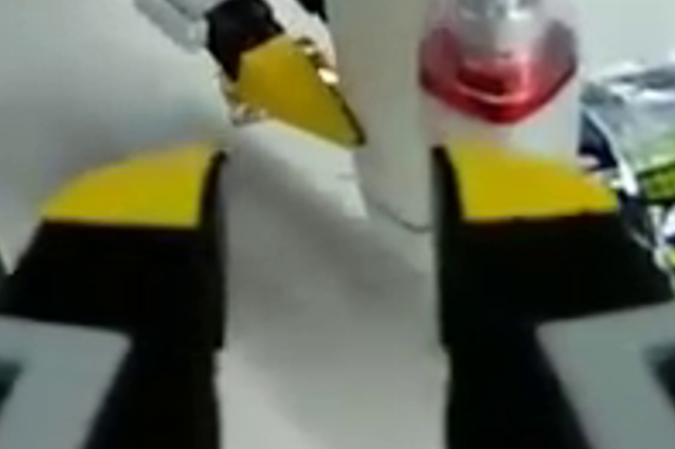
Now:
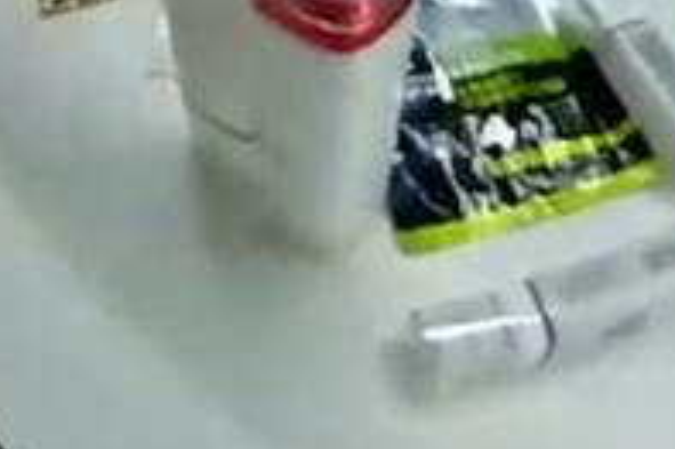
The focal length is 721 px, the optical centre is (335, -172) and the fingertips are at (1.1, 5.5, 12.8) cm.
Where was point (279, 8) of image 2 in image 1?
[442, 85]
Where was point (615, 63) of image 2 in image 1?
out of view
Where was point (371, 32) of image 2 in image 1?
[533, 102]
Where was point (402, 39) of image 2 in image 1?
[570, 115]
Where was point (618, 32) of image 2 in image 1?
out of view
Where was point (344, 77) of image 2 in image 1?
[510, 150]
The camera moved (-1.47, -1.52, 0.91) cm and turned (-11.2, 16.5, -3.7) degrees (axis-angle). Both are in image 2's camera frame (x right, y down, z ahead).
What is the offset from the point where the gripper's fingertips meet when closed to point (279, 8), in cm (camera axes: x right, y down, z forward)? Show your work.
Same point in image 1: (442, 85)
Lens distortion: too large to triangulate
Estimated depth: about 18.1 cm
Right of the camera = (x - centre x) * depth / focal length = (279 - 335) * 18.1 / 721 = -1.4 cm
Down from the camera = (y - centre y) * depth / focal length = (8 - (-172)) * 18.1 / 721 = 4.5 cm
Offset = (right, down, depth) - fingertips = (-1.4, 4.5, 18.1) - (1.1, 5.5, 12.8) = (-2.5, -1.0, 5.3) cm
Would the fingertips close on that exact spot? no
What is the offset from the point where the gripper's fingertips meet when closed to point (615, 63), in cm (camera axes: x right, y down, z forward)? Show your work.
Same point in image 1: out of view, so can't triangulate
Estimated depth: about 29.4 cm
Right of the camera: about 12.5 cm
Down from the camera: about 10.5 cm
Offset = (right, down, depth) - fingertips = (12.5, 10.5, 29.4) - (1.1, 5.5, 12.8) = (11.4, 5.0, 16.6) cm
Would the fingertips close on that exact spot? no
